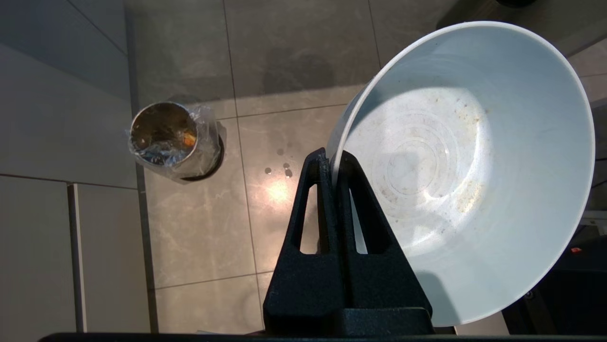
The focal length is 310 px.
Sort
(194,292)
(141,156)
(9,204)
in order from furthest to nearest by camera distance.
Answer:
(194,292)
(141,156)
(9,204)

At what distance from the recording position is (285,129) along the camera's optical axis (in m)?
1.19

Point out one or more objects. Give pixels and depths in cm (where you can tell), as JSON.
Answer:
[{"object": "dish", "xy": [470, 162]}, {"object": "floor tiles", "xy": [294, 47], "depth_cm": 122.2}]

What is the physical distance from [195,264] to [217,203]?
235 millimetres

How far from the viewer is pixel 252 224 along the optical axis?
1.15 metres

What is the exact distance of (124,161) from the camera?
3.216ft

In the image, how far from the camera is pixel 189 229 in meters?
1.14

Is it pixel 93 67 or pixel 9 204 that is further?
pixel 93 67

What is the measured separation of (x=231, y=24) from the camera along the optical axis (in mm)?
1208

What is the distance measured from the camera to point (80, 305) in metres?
0.70

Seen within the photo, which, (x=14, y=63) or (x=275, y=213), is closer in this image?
(x=14, y=63)

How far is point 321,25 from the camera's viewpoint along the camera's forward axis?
1238 millimetres

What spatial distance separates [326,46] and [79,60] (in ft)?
2.74

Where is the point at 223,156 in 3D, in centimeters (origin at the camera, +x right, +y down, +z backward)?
(-30.9, -7.0, -116.6)

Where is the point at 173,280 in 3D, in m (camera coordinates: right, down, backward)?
(-0.478, 0.383, -1.117)

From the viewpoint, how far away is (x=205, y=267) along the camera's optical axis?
1128mm

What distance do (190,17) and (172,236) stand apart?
2.780 ft

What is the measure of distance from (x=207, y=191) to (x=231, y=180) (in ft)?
0.31
